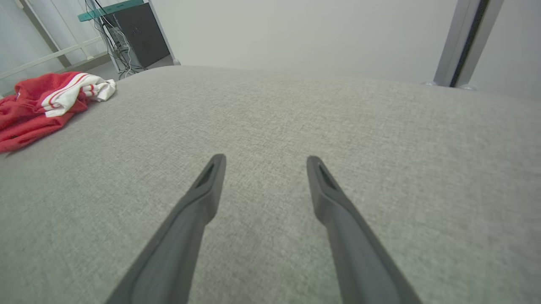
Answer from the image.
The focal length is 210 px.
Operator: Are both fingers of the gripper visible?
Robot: Yes, both gripper fingers can be seen.
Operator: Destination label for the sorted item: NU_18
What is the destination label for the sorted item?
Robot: NU_18
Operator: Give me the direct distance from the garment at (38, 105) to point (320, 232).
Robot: Best guess: 0.373 m.
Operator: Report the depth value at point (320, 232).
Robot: It's about 0.103 m away.
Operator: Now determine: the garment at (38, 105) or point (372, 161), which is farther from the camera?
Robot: The farther one is the garment at (38, 105).
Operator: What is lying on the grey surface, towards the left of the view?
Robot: A crumpled red and white garment is lying on the grey surface.
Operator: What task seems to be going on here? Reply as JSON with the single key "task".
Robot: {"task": "handling a piece of clothing, perhaps to fold it"}
